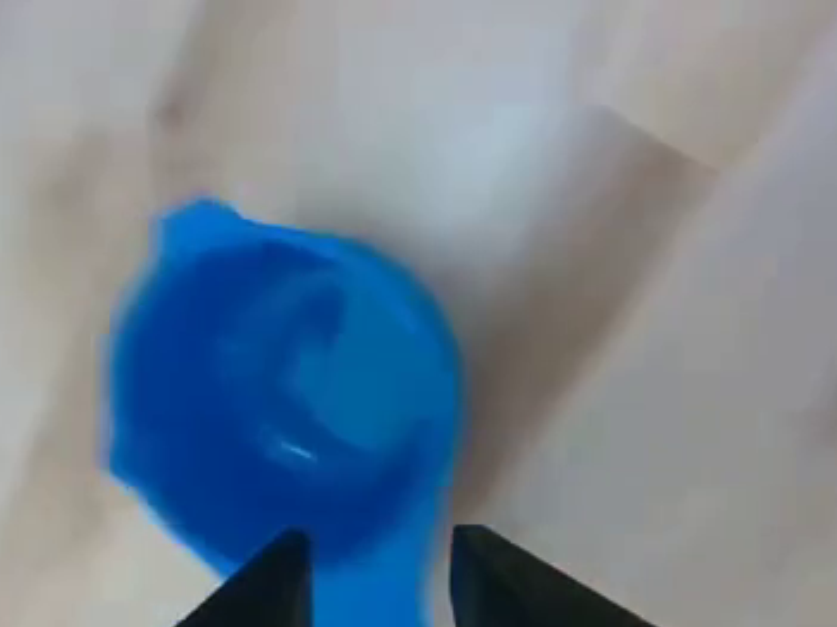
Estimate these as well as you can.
Measured only along the gripper's pointing direction, how far away from the fingertips is the blue cup at 289,420?
4.0 inches
Which direction, left or right, aligns the end effector with the blue cup at 289,420?
left
